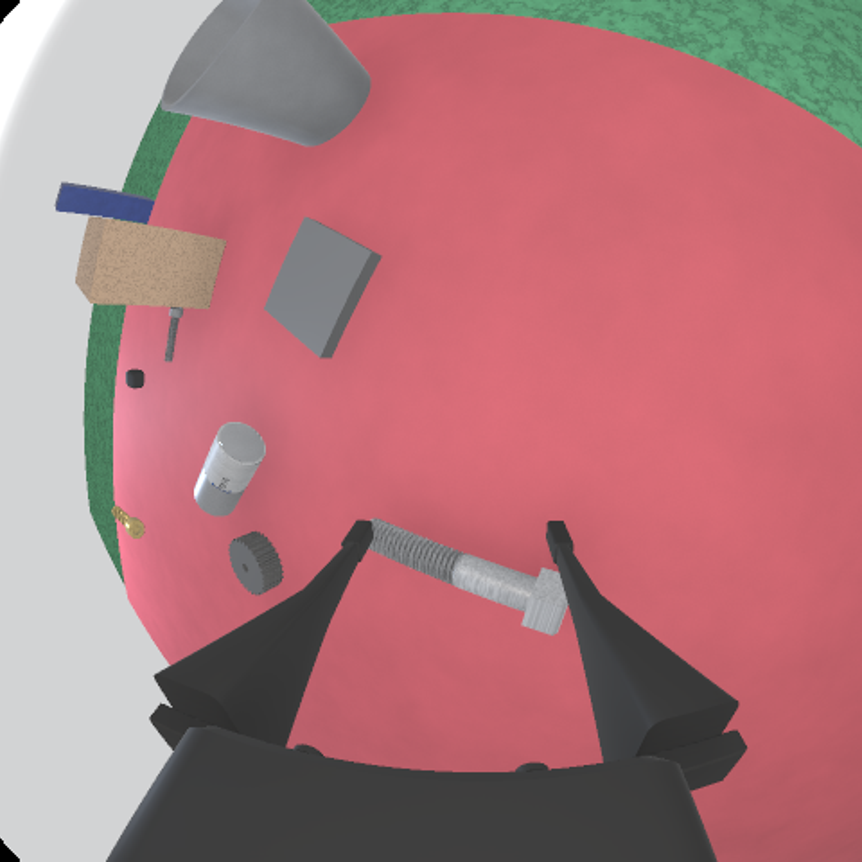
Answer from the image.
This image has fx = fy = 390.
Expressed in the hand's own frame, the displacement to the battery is 13.6 centimeters to the left, 1.0 centimeters up and 4.1 centimeters forward.
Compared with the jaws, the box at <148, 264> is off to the left.
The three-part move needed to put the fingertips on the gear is 13.6 centimeters to the left, 5.7 centimeters down and 4.8 centimeters forward.
